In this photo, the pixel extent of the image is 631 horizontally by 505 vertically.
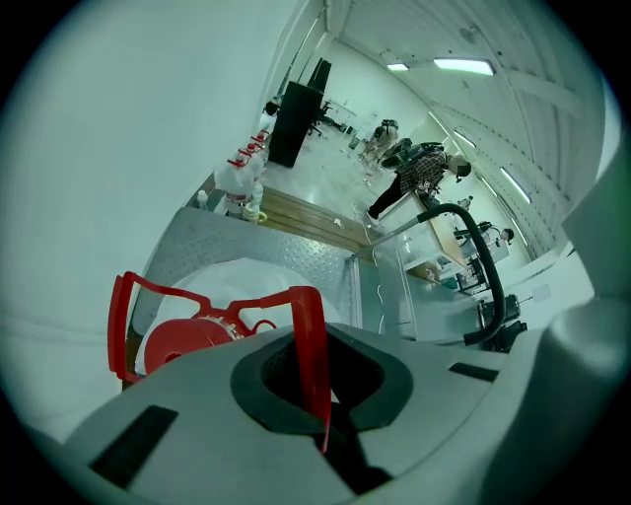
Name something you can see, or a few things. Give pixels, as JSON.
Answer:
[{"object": "red carry handle", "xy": [311, 345]}, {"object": "red cap", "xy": [182, 343]}]

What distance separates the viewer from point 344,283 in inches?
33.22

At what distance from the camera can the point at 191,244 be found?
0.580m

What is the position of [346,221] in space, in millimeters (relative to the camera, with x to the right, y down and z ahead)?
(398, -376, 1745)

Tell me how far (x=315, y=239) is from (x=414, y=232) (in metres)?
2.437

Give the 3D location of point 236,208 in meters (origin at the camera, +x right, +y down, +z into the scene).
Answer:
(-0.673, -0.385, 1.191)

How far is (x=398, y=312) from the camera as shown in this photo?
0.527 m

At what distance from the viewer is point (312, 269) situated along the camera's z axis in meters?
0.795

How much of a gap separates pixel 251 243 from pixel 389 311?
27.96 inches

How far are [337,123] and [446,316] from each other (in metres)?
5.907

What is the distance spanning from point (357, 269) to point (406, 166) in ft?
5.069

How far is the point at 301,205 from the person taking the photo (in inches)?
60.28

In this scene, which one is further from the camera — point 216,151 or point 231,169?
point 231,169

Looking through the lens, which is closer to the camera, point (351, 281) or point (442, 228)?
point (351, 281)

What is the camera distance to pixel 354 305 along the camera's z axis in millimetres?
801

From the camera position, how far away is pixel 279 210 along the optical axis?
1.354m

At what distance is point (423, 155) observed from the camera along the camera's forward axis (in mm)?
1282

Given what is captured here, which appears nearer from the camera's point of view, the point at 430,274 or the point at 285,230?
the point at 285,230
